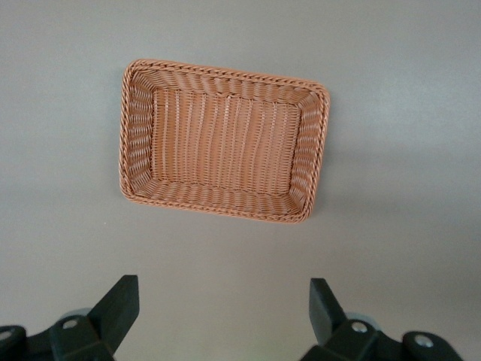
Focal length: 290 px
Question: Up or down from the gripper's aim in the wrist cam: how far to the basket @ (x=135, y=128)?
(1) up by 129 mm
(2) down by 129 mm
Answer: 1

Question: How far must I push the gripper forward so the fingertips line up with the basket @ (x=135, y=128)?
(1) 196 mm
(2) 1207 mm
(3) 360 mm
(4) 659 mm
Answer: 3

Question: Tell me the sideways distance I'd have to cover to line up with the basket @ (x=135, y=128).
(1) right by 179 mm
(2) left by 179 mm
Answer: 2

